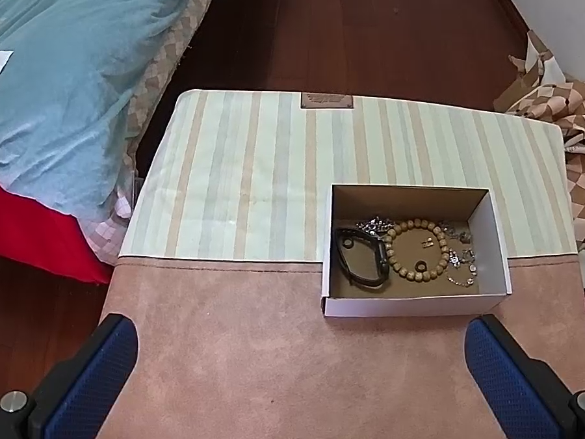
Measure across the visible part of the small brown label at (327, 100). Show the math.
Real size ≈ 7.5 cm
Edges: (301, 100), (353, 100)
Apparent size = 353 − 301 = 52 px
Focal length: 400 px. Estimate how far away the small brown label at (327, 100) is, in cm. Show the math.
Distance = focal length × real size ÷ apparent size = 400 × 7.5 ÷ 52 = 57.7 cm
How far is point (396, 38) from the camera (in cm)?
134.0
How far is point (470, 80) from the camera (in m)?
1.225
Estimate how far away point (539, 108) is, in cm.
77.2
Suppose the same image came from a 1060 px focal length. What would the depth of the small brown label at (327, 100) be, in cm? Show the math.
Distance = focal length × real size ÷ apparent size = 1060 × 7.5 ÷ 52 = 152.9 cm
